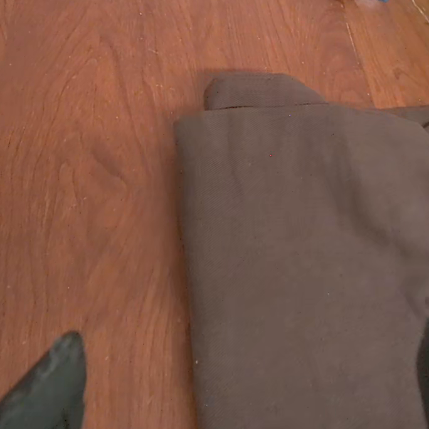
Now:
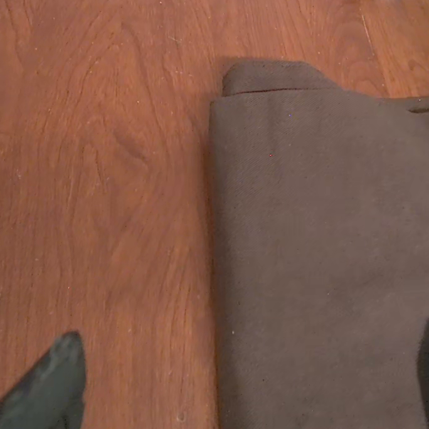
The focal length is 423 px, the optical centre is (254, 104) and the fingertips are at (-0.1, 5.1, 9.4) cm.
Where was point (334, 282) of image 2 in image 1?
[314, 303]
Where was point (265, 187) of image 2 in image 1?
[247, 204]
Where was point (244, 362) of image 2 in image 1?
[208, 393]
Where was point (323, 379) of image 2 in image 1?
[300, 406]
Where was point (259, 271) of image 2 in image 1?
[225, 295]
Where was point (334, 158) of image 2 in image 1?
[318, 172]
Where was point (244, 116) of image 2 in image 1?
[227, 130]
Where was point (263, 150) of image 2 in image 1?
[245, 166]
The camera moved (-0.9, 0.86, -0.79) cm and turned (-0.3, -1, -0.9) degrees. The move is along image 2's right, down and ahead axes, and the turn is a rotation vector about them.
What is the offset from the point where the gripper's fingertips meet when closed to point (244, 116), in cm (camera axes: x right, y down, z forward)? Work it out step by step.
Match in image 1: (227, 130)
Lens distortion: small
Corrected for the turn = (227, 130) rotated by (0.3, 1, 0.9) degrees = (234, 127)
Parallax in y = 127 - 116 = 11 px
Pixels from centre = 127 - 104 = 23 px
Depth = (focal length * move down - pixels from centre * move ahead) / parallax = (423 * 0.86 - 23 * (-0.79)) / 11 = (363.78 - (-18.17)) / 11 = 381.95 / 11 = 34.7 cm
Right of the camera = (x - centre x) * depth / focal length = (244 - 254) * 34.7 / 423 = -0.8 cm
Down from the camera = (y - centre y) * depth / focal length = (116 - 104) * 34.7 / 423 = 1.0 cm
Offset = (right, down, depth) - fingertips = (-0.8, 1.0, 34.7) - (-0.1, 5.1, 9.4) = (-0.7, -4.1, 25.3) cm
Would closing now pinch that exact spot? no
